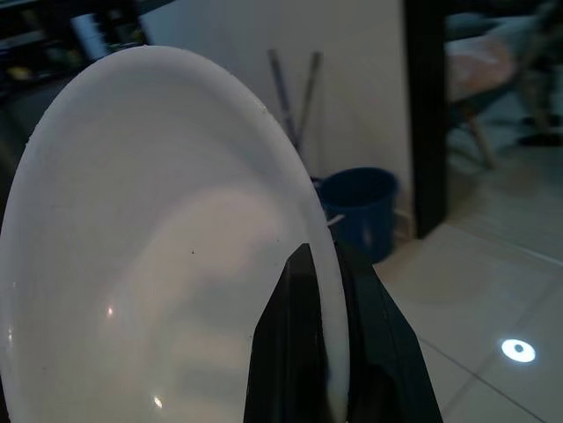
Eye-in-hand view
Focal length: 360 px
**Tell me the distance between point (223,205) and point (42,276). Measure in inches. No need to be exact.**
About 3 inches apart.

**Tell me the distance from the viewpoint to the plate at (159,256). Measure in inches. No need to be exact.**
5 inches, roughly.

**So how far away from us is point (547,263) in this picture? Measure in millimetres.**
Around 983 millimetres.

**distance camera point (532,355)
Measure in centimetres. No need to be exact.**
It's about 83 centimetres away.

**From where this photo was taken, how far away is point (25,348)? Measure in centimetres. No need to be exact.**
I'd say 13 centimetres.

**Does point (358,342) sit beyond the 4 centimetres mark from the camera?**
Yes

